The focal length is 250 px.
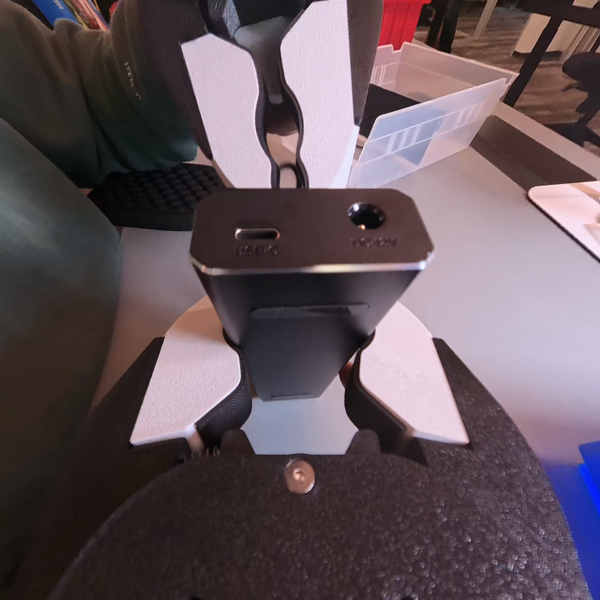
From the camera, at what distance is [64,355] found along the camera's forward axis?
186 millimetres

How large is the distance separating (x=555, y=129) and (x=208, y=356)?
2.938 meters

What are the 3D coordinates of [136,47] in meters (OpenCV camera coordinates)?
(-0.134, -0.207, 0.206)

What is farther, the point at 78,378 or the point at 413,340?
the point at 78,378

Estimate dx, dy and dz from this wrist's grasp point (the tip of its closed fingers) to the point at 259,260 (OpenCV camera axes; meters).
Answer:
(-0.007, 0.001, -0.096)

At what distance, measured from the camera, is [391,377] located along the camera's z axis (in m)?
0.075

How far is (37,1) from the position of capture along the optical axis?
69.2cm

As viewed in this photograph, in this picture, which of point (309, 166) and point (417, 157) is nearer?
point (309, 166)

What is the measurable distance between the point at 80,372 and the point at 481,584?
0.249m

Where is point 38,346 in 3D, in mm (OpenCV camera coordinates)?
(-181, 32, 174)

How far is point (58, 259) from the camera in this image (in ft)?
0.685

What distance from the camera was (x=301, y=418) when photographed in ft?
0.627

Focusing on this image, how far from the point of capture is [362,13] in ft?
0.304

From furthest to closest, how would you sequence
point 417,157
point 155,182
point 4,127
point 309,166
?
point 417,157, point 155,182, point 4,127, point 309,166

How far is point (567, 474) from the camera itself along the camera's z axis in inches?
6.83

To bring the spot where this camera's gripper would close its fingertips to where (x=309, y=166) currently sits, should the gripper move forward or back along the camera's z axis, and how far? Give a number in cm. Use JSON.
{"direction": "back", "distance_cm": 3.8}

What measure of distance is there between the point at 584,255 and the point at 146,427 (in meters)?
0.446

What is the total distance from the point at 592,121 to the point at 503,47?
2.812 metres

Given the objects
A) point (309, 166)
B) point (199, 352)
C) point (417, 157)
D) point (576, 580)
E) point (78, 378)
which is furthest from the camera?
point (417, 157)

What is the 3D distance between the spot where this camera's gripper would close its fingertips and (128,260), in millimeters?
235

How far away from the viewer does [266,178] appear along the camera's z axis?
108 millimetres

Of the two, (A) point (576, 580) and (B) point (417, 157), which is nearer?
(A) point (576, 580)

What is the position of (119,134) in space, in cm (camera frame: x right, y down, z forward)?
(-21.3, -19.5, 29.7)

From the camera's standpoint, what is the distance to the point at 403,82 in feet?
1.565

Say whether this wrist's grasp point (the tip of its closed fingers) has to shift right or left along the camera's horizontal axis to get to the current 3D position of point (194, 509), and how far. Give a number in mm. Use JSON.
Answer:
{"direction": "left", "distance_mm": 18}

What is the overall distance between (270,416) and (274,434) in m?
0.013

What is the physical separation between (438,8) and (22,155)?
373.0cm
